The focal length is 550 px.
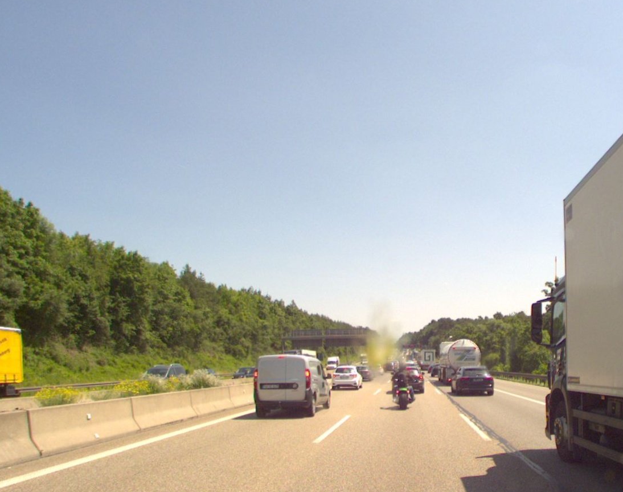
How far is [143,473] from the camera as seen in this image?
8.18 metres

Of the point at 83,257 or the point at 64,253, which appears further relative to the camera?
the point at 83,257

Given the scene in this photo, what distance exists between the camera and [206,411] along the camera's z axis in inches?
685

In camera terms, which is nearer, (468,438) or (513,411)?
(468,438)

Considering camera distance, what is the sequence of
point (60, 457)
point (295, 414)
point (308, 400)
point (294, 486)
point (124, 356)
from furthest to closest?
point (124, 356)
point (295, 414)
point (308, 400)
point (60, 457)
point (294, 486)

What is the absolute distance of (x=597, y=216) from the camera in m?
6.40

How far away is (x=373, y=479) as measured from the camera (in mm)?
6742

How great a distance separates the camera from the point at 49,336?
190ft

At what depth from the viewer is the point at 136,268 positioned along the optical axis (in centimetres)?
7584

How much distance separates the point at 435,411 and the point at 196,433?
777 centimetres

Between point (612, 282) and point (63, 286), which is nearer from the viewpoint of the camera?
point (612, 282)

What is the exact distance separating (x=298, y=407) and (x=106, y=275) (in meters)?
62.1

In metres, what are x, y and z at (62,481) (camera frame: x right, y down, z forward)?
(-3.37, 3.21, 7.78)

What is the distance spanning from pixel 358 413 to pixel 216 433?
5766mm

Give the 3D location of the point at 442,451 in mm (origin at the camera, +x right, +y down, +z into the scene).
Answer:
(2270, 3496, 8973)

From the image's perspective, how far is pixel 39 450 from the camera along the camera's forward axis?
9.99m

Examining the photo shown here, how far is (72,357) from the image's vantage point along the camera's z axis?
5944 cm

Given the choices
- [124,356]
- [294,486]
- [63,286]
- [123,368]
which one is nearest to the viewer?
[294,486]

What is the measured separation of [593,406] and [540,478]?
1.33 meters

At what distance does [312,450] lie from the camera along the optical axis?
31.8 ft

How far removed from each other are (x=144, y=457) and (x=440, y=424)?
719 cm

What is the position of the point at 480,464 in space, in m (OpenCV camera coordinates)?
(2.53, 3.20, 7.58)

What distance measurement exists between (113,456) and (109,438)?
229cm
